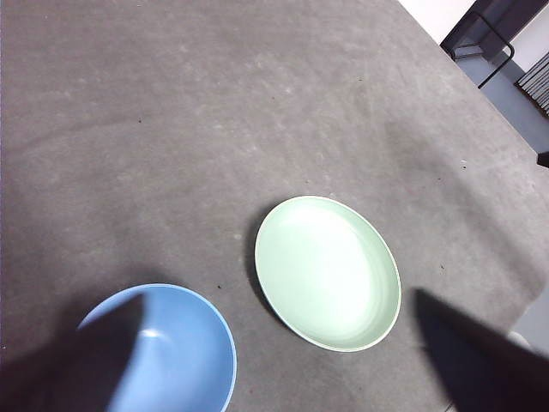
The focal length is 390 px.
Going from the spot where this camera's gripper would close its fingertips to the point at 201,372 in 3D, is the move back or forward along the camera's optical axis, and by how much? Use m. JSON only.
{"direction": "forward", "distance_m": 0.237}

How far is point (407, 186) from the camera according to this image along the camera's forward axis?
65.9 centimetres

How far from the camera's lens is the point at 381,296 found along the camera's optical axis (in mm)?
506

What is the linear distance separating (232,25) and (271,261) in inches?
18.21

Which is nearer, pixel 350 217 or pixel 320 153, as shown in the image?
pixel 350 217

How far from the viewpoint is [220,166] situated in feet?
1.712

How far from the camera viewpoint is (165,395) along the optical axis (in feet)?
1.152

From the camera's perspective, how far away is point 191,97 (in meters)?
0.568

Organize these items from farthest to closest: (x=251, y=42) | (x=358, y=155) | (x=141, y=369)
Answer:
1. (x=251, y=42)
2. (x=358, y=155)
3. (x=141, y=369)

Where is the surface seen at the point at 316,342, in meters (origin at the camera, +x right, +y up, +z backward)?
(0.038, -0.146, -0.416)

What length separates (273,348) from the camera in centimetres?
42.0

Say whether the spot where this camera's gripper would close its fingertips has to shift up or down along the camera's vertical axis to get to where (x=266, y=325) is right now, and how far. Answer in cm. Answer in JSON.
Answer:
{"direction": "down", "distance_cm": 10.2}

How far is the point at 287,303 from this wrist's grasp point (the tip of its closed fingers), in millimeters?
334

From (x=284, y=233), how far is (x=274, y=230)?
18 mm

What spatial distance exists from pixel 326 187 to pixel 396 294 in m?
0.183

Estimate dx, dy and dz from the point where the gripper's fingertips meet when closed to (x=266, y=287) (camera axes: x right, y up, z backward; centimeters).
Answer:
(-1.7, -6.2, -31.6)

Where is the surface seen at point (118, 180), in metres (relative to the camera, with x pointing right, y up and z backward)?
(-0.187, 0.030, -0.451)

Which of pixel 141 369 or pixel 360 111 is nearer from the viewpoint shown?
pixel 141 369

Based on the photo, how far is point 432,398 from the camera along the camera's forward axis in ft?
1.530

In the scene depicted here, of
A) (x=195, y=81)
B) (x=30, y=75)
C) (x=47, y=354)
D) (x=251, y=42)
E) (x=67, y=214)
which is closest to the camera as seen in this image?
(x=47, y=354)

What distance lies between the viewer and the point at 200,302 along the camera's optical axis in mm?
363

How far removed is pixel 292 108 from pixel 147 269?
36.6cm

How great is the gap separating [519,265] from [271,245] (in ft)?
1.519

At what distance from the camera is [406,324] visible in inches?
19.97

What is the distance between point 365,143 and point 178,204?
1.172 ft

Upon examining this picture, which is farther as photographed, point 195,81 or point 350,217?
point 195,81

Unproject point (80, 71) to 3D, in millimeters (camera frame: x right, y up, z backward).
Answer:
(-262, 176, -512)
